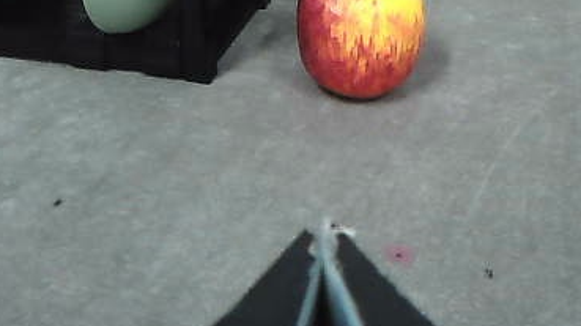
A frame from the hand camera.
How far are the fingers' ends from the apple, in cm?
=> 23.6 centimeters
